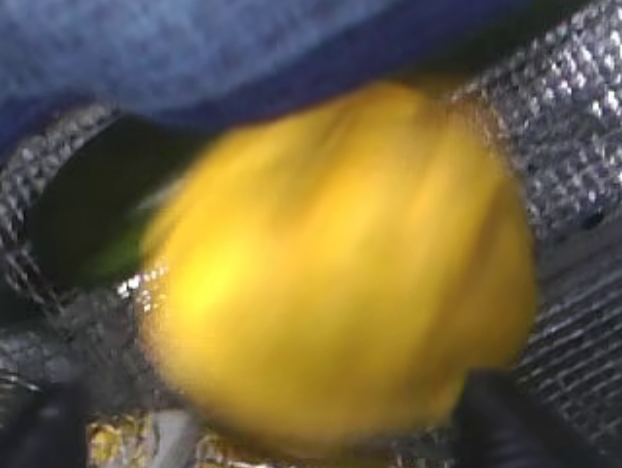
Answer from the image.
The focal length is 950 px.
### Need depth of pixel (x=57, y=463) from the camera. Use millimeters. Reply in plain English.
The distance between the lens and pixel (x=57, y=463) is 99 mm.

### what is distance of pixel (x=174, y=38) to the camera
Use millimeters. Reply in plain English.
The depth at pixel (x=174, y=38) is 100 mm.

### I want to know how far pixel (x=156, y=55) is from pixel (x=211, y=2). Use millimeters. Reply in plain English.
As the crow flies, pixel (x=156, y=55) to pixel (x=211, y=2) is 9 mm.

### Depth estimate for pixel (x=156, y=55), please. Use millimeters. Reply in plain English.
From where the picture was taken, pixel (x=156, y=55) is about 102 mm away.

### Need depth of pixel (x=211, y=2) from the camera. Use millimeters. Reply in plain English.
In this image, the depth of pixel (x=211, y=2) is roughly 98 mm.

